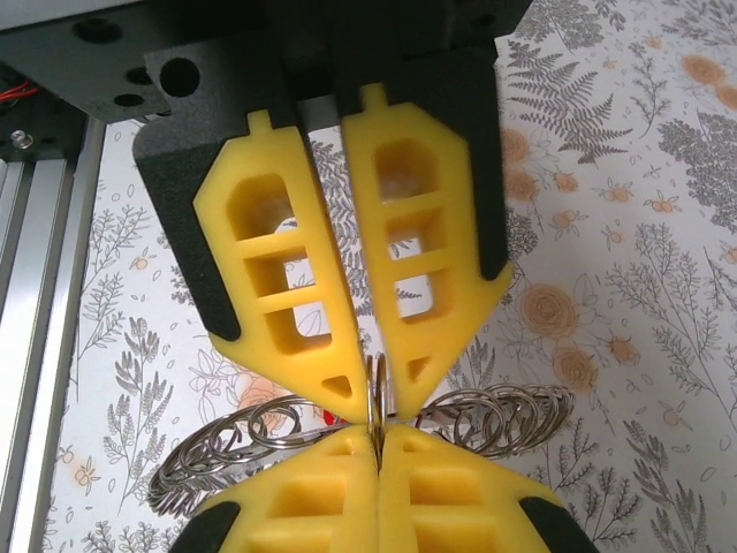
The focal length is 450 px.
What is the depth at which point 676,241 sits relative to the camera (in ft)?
1.122

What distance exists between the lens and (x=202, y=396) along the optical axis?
26.8cm

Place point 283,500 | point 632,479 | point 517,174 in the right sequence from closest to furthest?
point 283,500 → point 632,479 → point 517,174

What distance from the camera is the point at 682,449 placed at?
0.894 feet

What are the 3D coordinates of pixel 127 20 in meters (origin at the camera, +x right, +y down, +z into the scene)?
(-0.038, -0.039, 0.069)

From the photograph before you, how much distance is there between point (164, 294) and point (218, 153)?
0.814 ft

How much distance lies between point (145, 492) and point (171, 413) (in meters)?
0.043

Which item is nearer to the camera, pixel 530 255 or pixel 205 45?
pixel 205 45

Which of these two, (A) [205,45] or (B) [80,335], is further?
(B) [80,335]

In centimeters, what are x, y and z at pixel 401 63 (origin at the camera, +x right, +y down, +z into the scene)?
(0.5, -3.5, 7.4)

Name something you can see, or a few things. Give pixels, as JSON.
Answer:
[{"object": "keyring", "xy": [507, 418]}]

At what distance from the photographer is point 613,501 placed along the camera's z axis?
25.7 centimetres

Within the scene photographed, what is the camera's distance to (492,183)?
8.2cm

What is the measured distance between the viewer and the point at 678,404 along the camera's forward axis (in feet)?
0.935

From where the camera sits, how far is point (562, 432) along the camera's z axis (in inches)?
10.70

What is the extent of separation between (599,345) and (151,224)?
321mm

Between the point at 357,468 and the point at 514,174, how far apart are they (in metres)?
0.331

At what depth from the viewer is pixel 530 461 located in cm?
26.4
